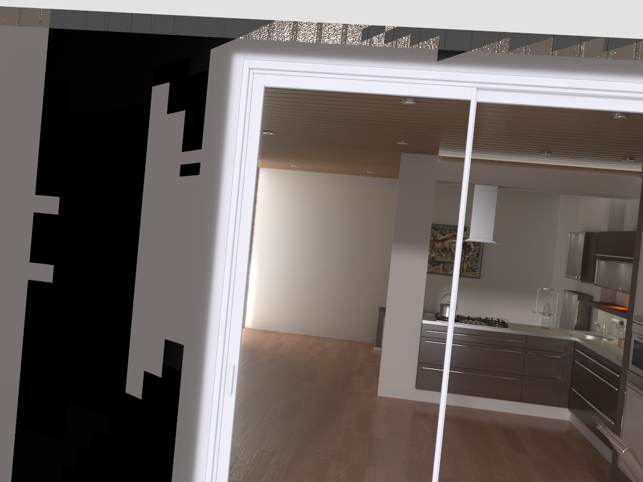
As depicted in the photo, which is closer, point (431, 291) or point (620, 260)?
point (620, 260)

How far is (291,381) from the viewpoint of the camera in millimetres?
6419

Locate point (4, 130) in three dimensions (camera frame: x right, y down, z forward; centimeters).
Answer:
(-168, -59, 295)

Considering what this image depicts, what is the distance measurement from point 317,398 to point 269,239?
392 centimetres

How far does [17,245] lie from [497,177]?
469 cm

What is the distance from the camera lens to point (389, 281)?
6141mm

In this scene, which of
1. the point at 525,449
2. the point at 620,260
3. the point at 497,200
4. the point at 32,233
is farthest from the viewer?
the point at 497,200

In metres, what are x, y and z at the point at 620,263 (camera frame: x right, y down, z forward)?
(2.96, 0.23, 5.52)

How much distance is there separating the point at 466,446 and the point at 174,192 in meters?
3.55

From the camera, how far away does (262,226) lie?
367 inches

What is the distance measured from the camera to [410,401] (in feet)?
19.9

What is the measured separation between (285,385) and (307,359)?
1327 mm

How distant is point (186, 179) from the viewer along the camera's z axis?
2835 millimetres

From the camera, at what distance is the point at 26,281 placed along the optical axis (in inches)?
116

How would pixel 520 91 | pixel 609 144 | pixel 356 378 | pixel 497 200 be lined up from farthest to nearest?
1. pixel 497 200
2. pixel 356 378
3. pixel 609 144
4. pixel 520 91

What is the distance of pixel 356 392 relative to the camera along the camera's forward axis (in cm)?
622

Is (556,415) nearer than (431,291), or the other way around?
(556,415)

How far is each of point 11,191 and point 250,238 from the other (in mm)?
1310

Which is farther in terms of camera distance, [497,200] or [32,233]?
[497,200]

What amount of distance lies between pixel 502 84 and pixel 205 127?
4.84 feet

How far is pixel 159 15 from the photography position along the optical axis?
2.84 metres

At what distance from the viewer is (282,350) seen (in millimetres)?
7946

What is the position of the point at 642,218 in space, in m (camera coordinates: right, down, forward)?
(2.57, -0.18, 4.46)
